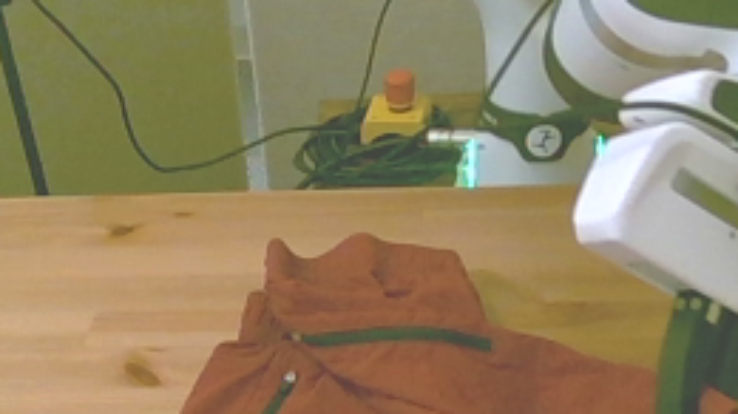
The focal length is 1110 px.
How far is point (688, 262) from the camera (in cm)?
56.9
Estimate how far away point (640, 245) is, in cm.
55.8
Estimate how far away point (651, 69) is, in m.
0.647
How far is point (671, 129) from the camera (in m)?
0.560
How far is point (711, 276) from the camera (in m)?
0.575
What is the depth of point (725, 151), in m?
0.571
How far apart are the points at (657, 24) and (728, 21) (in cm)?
3.7
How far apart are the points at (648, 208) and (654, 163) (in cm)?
2.4
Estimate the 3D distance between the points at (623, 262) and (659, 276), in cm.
2.5
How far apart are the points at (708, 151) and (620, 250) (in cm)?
6.8
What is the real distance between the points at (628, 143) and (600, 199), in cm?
3.3
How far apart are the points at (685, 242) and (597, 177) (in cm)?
5.7
